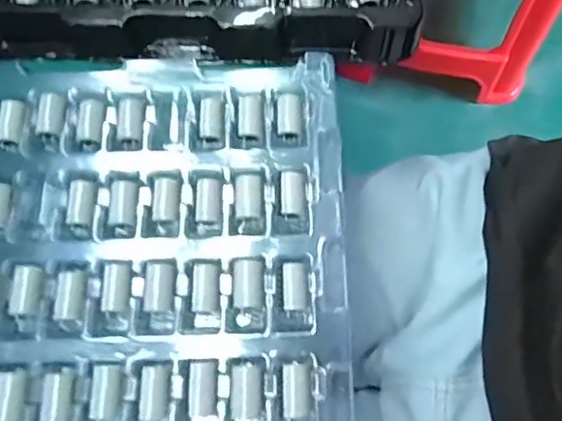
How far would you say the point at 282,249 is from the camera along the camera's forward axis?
10.36 inches

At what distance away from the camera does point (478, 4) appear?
1.148 meters

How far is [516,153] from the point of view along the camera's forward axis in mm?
430

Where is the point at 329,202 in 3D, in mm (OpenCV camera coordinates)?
(24, -5, 271)

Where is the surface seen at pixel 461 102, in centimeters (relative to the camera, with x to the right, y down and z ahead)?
(36.1, -21.8, 109.3)

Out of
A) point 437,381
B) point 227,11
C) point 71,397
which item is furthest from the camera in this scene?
point 437,381

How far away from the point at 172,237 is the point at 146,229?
1.3 cm

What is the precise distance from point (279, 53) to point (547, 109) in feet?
3.194

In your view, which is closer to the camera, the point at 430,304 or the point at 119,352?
the point at 119,352

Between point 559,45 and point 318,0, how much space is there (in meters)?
1.036

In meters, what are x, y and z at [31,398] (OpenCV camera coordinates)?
(-0.103, 0.077, 0.249)

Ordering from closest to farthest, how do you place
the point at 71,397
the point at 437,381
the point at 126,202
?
the point at 71,397
the point at 126,202
the point at 437,381

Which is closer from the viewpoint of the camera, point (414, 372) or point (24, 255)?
point (24, 255)

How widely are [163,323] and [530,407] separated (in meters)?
0.238

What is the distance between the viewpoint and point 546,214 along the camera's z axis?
0.367 m

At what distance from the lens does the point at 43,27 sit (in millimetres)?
317

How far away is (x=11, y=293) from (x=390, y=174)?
0.901 feet

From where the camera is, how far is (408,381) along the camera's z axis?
15.35 inches

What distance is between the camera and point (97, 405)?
24.7 centimetres

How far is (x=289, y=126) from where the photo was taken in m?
0.279

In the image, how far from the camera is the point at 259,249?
0.263 metres

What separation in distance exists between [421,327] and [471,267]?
5.3 centimetres

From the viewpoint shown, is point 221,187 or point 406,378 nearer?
point 221,187
